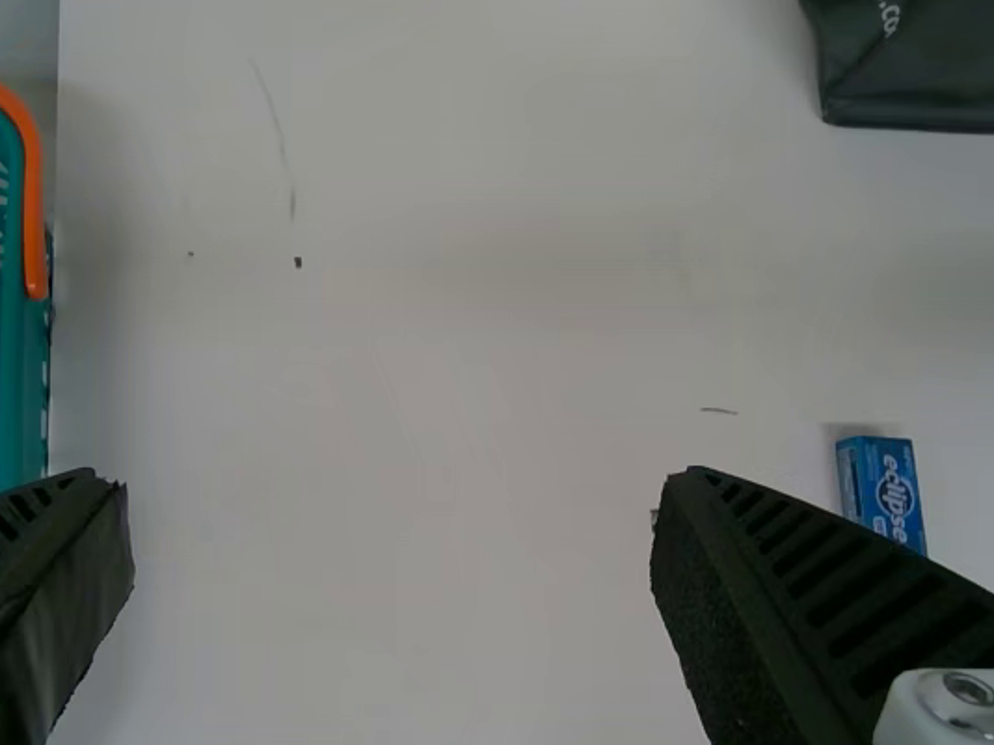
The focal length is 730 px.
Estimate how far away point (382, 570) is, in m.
0.38
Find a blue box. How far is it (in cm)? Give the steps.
Pixel: (883, 494)
Opposite edges: (842, 501), (917, 491)
Apparent size = √((917 - 842)² + (501 - 491)²) = 76 px
Real size ≈ 4.1 cm
Depth = focal length × real size / apparent size = 730 × 4.1 / 76 = 39.4 cm
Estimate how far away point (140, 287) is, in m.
0.39
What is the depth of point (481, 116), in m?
0.45
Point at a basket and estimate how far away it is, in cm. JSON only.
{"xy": [25, 380], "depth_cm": 31.7}
